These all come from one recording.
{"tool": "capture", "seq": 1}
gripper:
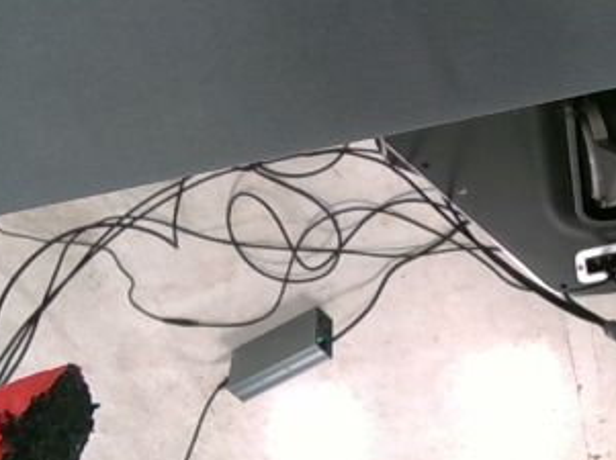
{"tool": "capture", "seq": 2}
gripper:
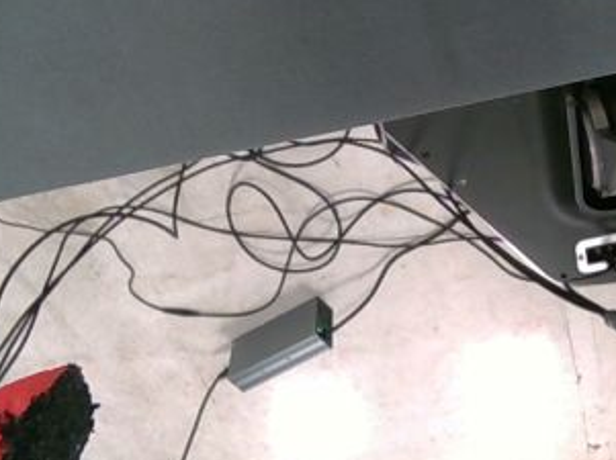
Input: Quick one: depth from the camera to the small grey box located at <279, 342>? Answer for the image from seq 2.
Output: 4.3 feet from the camera.
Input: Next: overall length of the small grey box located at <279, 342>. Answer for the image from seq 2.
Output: About 0.7 feet.
